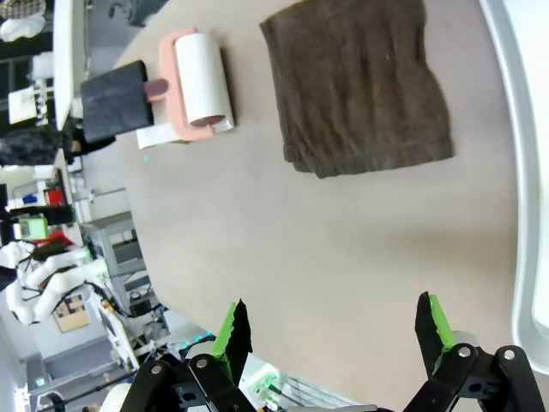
Q1. Distance of pixel (455, 44) from the lens (mm)?
A1. Approximately 169 mm.

Q2. Is it more than 7000 mm from the camera to pixel (39, 61)? Answer yes or no.
A2. No.

Q3. Which one is more in the foreground, the cloth located at (359, 81) or pixel (173, 289)?
A3. The cloth located at (359, 81).

Q4. depth of pixel (274, 355)
[mm]
A4. Approximately 424 mm.

